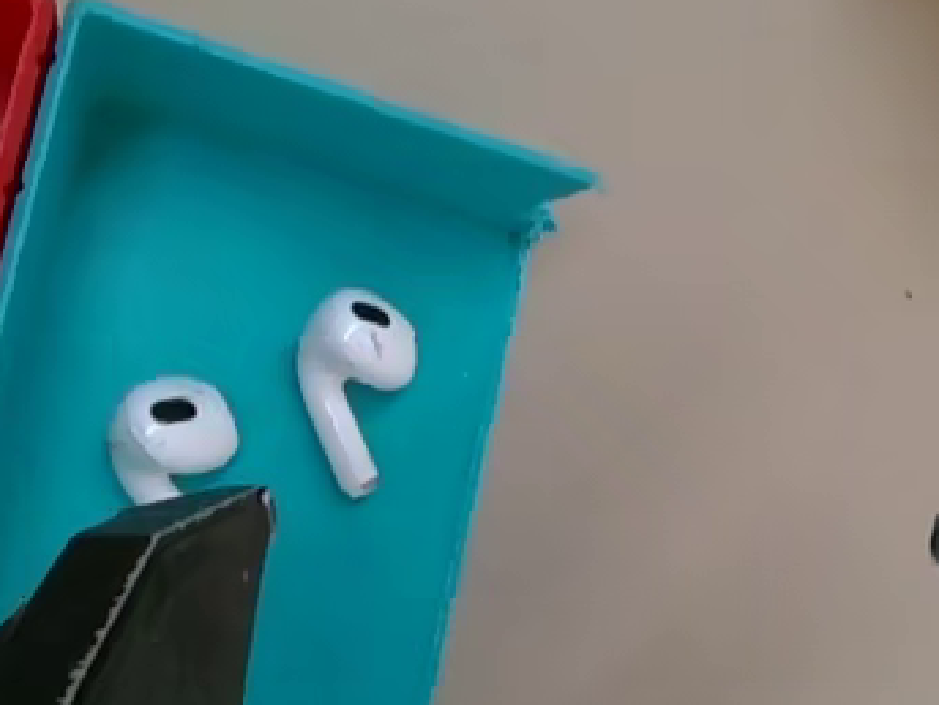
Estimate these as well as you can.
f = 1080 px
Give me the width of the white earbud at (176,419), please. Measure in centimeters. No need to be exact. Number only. 2
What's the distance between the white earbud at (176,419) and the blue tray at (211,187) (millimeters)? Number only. 37
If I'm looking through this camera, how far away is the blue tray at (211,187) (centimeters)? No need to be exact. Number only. 17
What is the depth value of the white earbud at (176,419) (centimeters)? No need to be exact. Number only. 16
